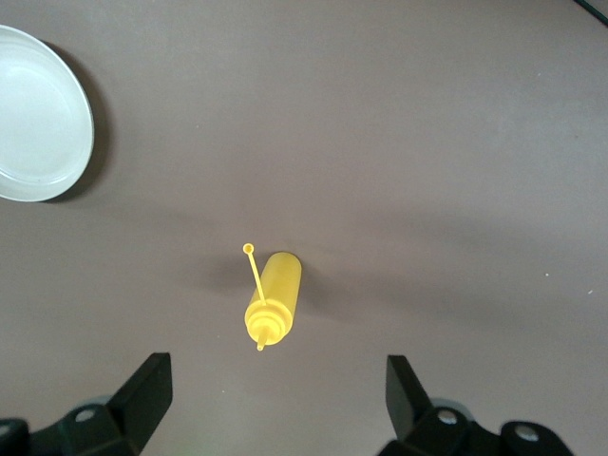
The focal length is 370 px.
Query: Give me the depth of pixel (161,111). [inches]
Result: Close to 17.4 inches.
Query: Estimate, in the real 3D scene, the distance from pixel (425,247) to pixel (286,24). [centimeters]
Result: 31.4 centimeters
